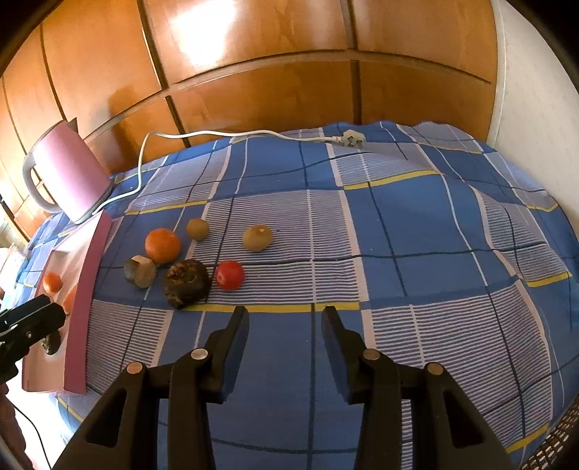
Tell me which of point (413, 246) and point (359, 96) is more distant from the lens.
point (359, 96)
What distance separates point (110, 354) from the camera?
15.5 centimetres
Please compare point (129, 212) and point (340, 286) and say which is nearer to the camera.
point (340, 286)
